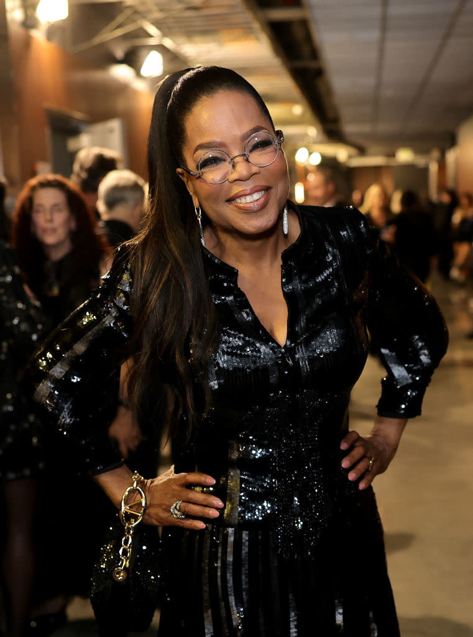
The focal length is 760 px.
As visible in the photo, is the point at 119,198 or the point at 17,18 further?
the point at 17,18

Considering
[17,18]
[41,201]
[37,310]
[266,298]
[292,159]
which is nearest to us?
[266,298]

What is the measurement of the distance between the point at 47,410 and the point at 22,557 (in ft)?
4.99

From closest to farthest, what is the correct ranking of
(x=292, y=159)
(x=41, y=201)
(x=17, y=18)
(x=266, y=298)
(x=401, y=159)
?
1. (x=266, y=298)
2. (x=41, y=201)
3. (x=17, y=18)
4. (x=292, y=159)
5. (x=401, y=159)

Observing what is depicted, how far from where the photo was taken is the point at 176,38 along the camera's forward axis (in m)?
8.80

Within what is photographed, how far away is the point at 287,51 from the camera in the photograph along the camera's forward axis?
9.95 metres

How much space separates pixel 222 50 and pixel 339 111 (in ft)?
21.4

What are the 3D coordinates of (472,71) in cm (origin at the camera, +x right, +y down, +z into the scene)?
(336, -350, 1087)

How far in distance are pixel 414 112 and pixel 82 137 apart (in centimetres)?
967

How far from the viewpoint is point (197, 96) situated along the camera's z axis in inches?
53.1

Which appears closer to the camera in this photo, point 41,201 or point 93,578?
point 93,578

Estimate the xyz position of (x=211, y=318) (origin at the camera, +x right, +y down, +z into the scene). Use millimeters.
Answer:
(-44, -1, 1359)

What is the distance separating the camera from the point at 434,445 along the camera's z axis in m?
5.12

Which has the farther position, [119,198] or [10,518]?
[119,198]

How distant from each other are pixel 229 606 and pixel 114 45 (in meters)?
8.26

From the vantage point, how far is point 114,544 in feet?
4.72

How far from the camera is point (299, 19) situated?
27.7 ft

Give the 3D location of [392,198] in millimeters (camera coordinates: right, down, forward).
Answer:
(5684, -4382, 27844)

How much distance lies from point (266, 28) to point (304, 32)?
47.5 inches

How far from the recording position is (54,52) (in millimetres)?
7020

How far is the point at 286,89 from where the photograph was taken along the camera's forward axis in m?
12.3

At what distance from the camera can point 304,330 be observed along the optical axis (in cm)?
138

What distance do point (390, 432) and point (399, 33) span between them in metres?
7.32
